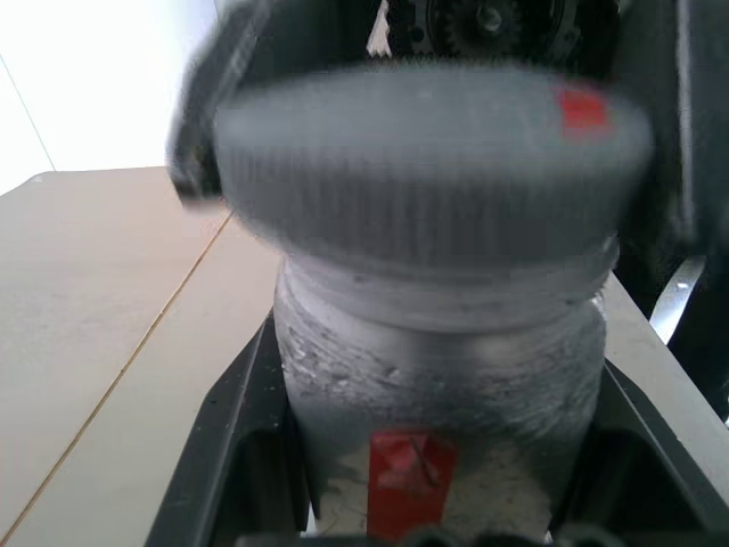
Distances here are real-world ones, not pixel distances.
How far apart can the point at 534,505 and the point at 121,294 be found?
0.439 m

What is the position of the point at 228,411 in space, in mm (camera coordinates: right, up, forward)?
(-18, -18, 60)

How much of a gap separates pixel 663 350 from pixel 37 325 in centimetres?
50.3

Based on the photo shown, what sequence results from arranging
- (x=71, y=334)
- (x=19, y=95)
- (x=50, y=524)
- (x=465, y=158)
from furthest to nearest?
(x=19, y=95)
(x=71, y=334)
(x=50, y=524)
(x=465, y=158)

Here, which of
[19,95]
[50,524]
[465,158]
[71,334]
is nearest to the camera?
[465,158]

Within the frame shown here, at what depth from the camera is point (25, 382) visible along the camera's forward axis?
13.00 inches

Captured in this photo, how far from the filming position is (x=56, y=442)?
11.06 inches

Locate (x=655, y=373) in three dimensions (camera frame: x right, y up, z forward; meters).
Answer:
(0.191, -0.064, 0.290)

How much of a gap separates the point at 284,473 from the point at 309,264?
0.098ft

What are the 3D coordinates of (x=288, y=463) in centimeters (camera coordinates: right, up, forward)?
(-1.0, -2.6, 6.1)

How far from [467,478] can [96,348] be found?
0.379m

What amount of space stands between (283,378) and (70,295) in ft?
1.479

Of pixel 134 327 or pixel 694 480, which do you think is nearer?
pixel 694 480

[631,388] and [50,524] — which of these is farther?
[50,524]

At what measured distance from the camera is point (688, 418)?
0.260 m

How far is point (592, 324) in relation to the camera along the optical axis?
0.056 m

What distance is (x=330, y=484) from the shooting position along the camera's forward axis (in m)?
0.063

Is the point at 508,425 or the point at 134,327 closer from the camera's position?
the point at 508,425

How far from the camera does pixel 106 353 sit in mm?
350

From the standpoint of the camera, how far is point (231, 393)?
63 mm

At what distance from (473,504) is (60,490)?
28.6 centimetres

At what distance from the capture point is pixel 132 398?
1.012ft

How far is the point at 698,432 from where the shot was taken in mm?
251
